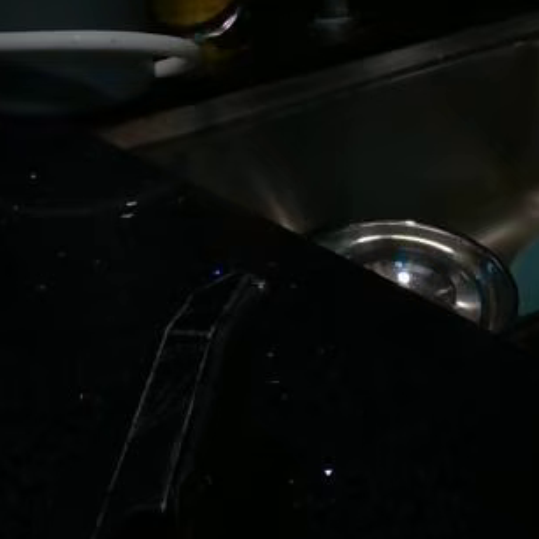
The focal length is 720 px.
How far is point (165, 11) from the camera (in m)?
0.532
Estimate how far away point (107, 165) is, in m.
0.349
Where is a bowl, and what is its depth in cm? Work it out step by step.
Location: (416, 273)
Edges: (356, 222), (518, 303)
Size in the image = √((518 − 356)² + (303 − 222)²) = 181 px
True size ≈ 14.2 cm
Distance = focal length × true size ÷ size in the image = 720 × 14.2 ÷ 181 = 56.5 cm
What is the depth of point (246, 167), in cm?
51.2
